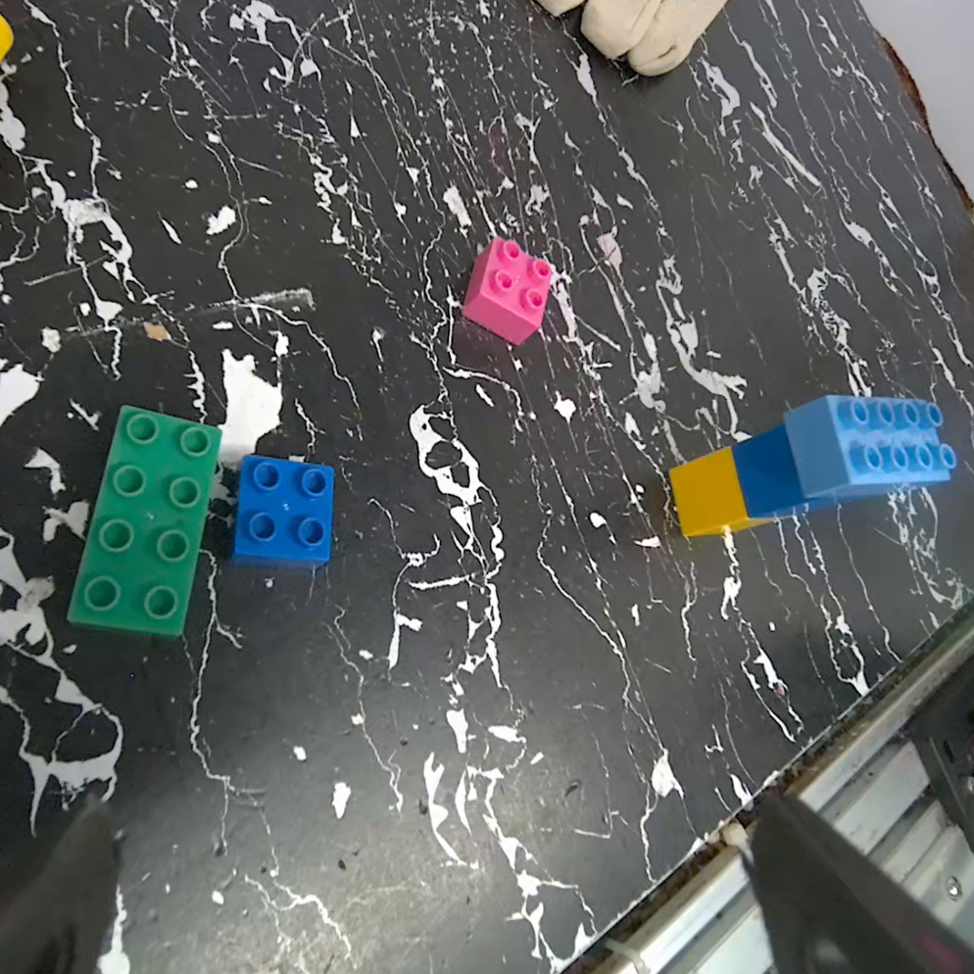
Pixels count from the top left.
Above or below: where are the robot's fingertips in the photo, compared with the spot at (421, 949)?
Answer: above
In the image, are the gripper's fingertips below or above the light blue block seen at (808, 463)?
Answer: below
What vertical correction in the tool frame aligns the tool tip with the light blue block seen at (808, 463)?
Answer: 2.2cm down
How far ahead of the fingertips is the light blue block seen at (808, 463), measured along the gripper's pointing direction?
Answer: 15.4cm
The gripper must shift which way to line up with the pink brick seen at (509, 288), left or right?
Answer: right
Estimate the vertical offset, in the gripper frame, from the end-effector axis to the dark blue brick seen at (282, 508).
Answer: 2.3cm down
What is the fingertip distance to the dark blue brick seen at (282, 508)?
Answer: 13.9cm
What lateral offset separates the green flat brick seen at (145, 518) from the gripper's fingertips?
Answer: 9.0cm left
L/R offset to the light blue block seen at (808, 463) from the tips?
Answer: 13.7cm right
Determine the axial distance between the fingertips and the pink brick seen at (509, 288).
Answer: 22.2cm
